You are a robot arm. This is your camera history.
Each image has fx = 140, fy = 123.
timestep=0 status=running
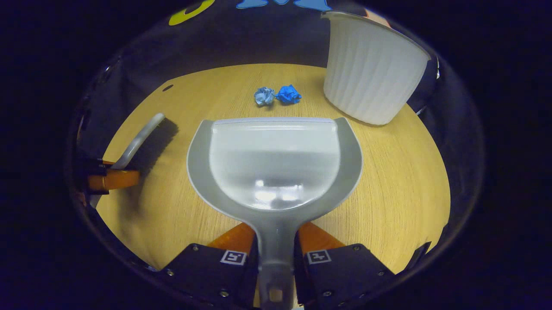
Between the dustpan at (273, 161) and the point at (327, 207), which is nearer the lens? The point at (327, 207).
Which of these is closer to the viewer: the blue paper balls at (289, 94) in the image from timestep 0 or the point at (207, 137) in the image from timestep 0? The point at (207, 137) in the image from timestep 0.
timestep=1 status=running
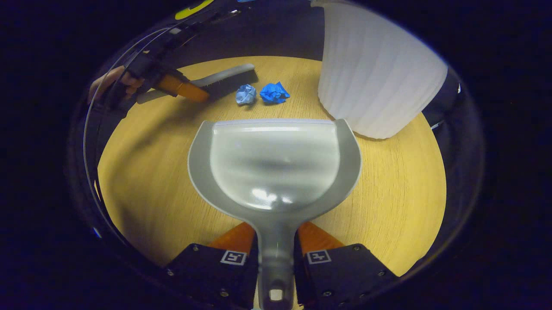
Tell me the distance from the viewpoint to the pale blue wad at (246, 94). 22.5 centimeters.
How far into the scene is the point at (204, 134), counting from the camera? 17.8 centimeters.
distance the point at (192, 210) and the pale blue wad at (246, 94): 24.0 centimeters.
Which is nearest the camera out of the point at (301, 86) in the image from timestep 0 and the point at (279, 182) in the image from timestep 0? The point at (279, 182) in the image from timestep 0.
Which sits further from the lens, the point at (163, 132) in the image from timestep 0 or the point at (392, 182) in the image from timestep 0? The point at (163, 132) in the image from timestep 0.
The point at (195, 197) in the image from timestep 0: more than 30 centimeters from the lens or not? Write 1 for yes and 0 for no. 0
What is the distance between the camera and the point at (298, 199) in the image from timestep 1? 16.4 centimeters.
